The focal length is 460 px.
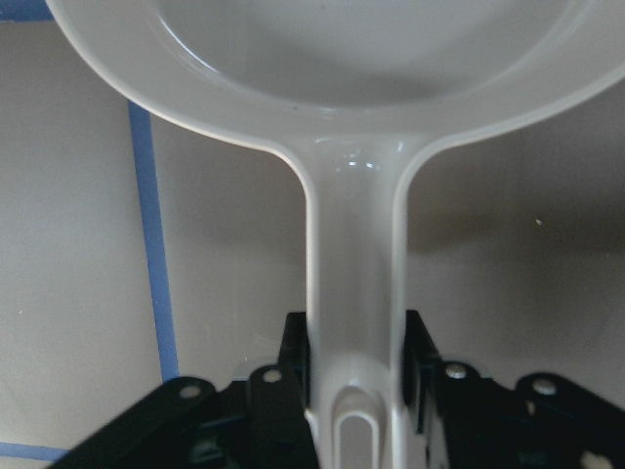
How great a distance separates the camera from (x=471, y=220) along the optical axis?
7.87 inches

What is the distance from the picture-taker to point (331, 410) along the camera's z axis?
0.147m

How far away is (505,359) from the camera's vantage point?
21.4 centimetres

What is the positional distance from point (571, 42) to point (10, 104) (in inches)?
9.47

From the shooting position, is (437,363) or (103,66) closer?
(437,363)

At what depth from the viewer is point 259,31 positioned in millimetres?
183

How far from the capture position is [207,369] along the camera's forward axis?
0.234 metres

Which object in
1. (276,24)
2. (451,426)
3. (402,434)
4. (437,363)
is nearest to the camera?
(451,426)

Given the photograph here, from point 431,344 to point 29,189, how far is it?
202mm

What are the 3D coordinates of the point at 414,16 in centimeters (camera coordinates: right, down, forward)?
(3.6, -8.3, 17.6)

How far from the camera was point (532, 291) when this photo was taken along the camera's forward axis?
20.5 centimetres

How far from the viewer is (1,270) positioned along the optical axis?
23.4cm

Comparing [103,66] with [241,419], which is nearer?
[241,419]

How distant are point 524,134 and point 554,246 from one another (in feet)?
0.167

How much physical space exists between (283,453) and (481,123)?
0.391 ft

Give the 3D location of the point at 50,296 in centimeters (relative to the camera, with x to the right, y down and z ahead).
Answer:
(-13.9, 3.3, 23.4)

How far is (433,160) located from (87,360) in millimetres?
203

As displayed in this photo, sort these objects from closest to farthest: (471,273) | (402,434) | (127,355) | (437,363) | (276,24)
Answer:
1. (437,363)
2. (402,434)
3. (276,24)
4. (471,273)
5. (127,355)

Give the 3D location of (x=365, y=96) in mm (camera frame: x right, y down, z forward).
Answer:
(18, -55, 185)

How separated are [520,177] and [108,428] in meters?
0.175

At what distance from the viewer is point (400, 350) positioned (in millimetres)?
142

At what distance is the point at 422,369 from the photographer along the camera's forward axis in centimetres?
11.9

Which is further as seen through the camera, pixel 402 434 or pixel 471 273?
pixel 471 273
